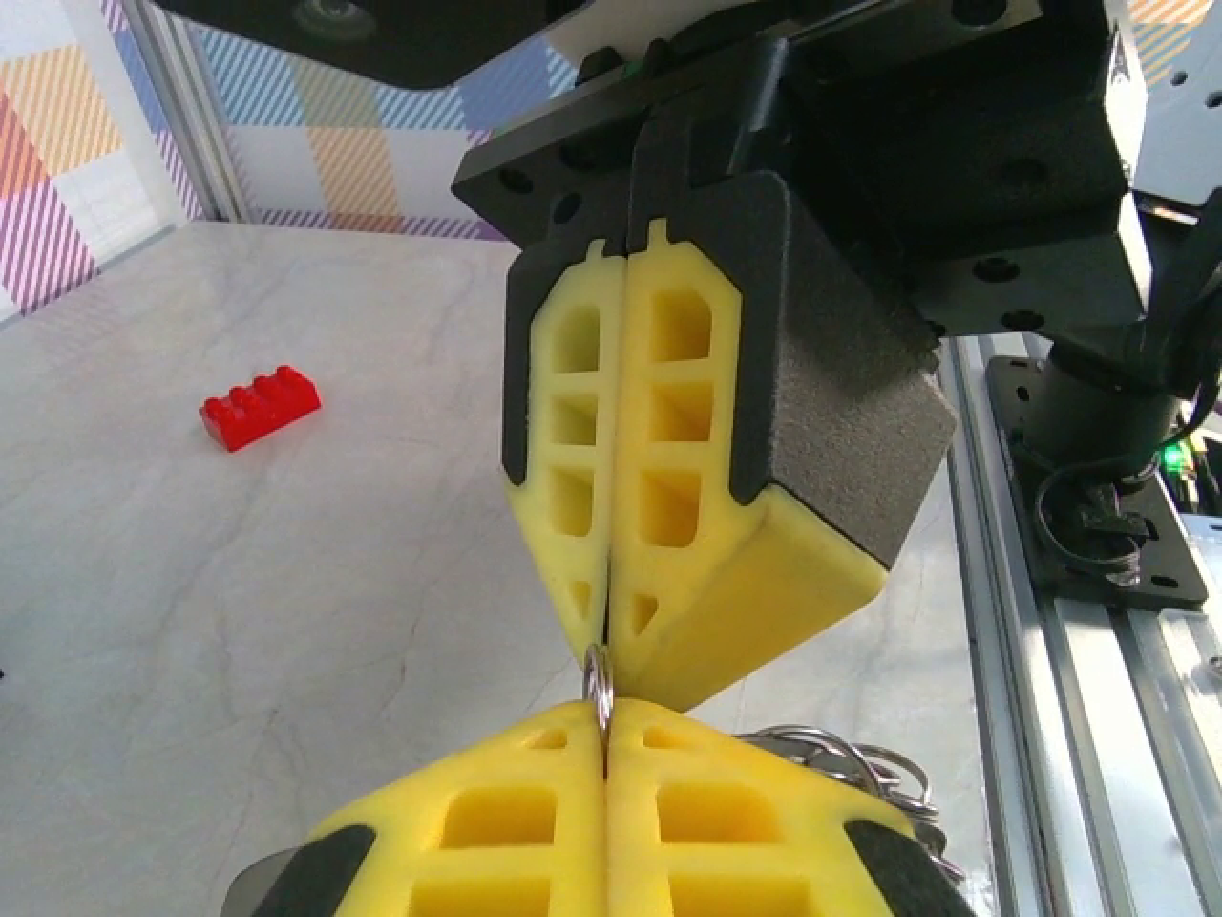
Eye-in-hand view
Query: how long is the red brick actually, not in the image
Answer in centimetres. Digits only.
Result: 6.7
